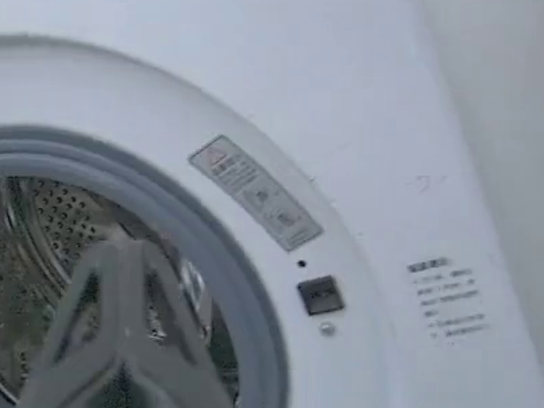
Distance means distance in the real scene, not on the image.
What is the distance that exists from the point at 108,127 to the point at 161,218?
66 millimetres

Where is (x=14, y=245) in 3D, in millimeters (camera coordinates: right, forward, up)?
(-203, 501, -32)

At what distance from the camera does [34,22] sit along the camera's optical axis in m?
0.374

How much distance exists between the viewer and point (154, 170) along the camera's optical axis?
0.410 m

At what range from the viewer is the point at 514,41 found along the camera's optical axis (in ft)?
2.664

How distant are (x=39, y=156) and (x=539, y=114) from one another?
61.1 centimetres

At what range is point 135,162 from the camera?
1.347 feet

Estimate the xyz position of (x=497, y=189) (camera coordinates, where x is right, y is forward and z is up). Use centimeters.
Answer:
(26.0, 86.8, 1.7)

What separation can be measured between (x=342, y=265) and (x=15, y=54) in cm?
23.7

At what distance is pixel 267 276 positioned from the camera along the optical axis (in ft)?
1.391

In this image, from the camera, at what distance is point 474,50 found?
0.822 m

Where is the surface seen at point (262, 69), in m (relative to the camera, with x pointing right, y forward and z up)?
(-0.006, 0.358, 0.071)

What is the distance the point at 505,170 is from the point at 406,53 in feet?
1.843

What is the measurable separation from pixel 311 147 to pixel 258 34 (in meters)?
0.066

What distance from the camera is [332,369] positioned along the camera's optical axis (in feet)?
1.433

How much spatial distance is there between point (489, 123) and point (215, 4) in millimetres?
568

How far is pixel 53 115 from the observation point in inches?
16.08

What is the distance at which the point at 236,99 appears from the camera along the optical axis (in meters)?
0.367
